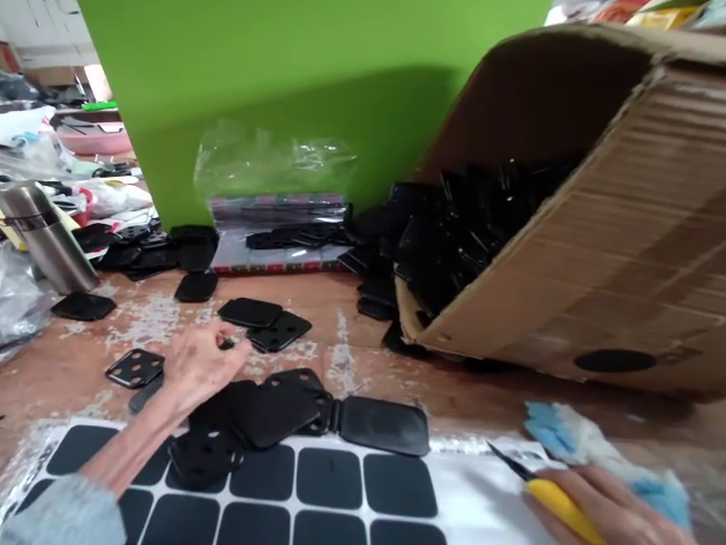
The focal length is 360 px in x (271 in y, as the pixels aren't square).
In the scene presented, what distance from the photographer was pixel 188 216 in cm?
60.6

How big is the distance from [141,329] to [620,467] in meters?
0.521

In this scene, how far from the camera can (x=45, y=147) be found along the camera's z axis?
855 millimetres

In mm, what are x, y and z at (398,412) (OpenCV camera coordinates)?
(30, 184, 395)

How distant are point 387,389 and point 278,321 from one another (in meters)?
0.170

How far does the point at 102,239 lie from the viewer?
0.601 metres

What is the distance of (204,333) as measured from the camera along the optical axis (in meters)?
0.333

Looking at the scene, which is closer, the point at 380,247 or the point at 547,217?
the point at 547,217

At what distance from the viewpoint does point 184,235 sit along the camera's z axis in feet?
2.072

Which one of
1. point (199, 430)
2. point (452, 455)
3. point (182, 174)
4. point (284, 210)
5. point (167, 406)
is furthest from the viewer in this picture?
point (284, 210)

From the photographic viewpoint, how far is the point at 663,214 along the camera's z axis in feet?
0.928

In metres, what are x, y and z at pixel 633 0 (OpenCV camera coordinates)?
(1.366, -1.903, 2.243)

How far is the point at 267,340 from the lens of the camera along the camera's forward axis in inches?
18.13

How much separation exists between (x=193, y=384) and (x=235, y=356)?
0.055 m

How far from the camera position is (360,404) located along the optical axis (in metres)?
0.393

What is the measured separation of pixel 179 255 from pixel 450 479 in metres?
0.538

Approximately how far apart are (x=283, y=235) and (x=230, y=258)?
0.109 meters

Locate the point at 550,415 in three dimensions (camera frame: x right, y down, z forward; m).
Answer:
(0.170, 0.181, 0.423)

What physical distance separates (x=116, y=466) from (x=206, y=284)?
38.6 centimetres

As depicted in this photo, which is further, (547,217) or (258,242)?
(258,242)

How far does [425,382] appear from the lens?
45.0 centimetres

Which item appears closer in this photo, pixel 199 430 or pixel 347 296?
pixel 199 430

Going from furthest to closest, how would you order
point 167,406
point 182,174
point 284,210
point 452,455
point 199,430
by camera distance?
point 284,210, point 182,174, point 452,455, point 199,430, point 167,406
